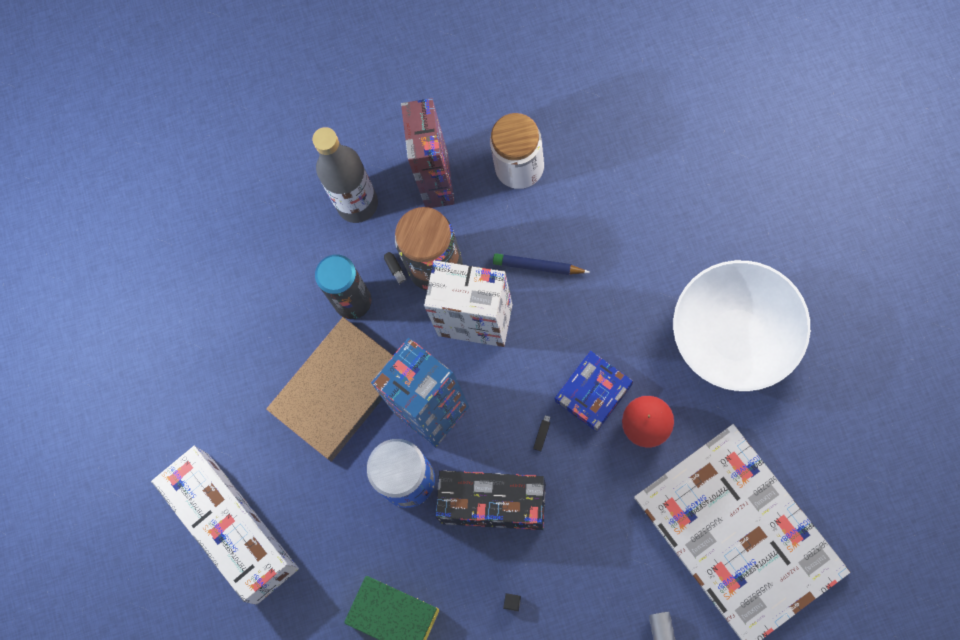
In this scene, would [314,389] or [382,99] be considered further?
[382,99]

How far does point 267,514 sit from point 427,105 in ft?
1.900

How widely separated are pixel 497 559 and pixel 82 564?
555 millimetres

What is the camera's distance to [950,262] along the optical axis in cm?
177.0

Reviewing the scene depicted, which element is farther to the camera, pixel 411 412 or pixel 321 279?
pixel 321 279

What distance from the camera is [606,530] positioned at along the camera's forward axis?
67.58 inches

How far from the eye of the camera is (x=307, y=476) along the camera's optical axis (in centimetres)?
176.9

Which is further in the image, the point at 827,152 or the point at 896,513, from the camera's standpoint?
the point at 827,152

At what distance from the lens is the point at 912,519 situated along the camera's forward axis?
1687 millimetres

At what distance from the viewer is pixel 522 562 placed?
171.5 centimetres

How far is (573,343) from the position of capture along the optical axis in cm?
178.5

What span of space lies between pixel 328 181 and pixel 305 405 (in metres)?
0.300

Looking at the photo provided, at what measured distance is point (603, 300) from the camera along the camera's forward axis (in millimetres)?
1798

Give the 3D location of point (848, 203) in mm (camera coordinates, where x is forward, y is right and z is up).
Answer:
(1804, 503, 159)

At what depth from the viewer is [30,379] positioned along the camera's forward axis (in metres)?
1.838

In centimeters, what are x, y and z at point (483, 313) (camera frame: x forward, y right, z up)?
(164.8, 0.4, 0.8)

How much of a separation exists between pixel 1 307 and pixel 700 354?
978mm
